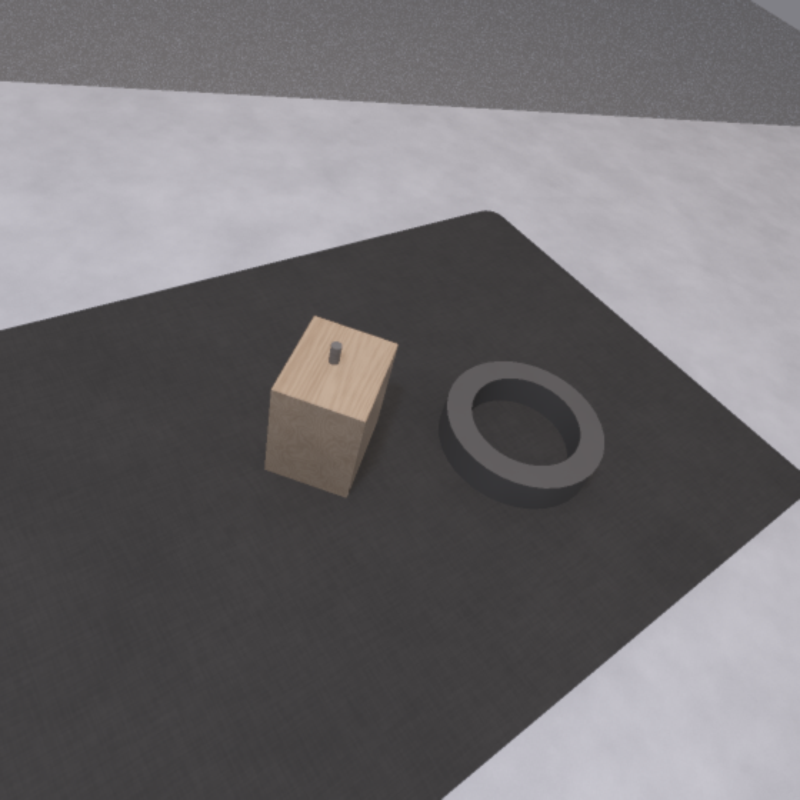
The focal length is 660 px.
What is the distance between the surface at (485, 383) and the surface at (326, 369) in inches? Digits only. 5.3
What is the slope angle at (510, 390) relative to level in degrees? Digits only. 90
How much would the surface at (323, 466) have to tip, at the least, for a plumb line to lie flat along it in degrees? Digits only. 0
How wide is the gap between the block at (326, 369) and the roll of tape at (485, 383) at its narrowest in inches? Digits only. 1.7
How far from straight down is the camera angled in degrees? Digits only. 43
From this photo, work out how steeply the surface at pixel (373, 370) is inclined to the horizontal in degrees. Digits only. 0
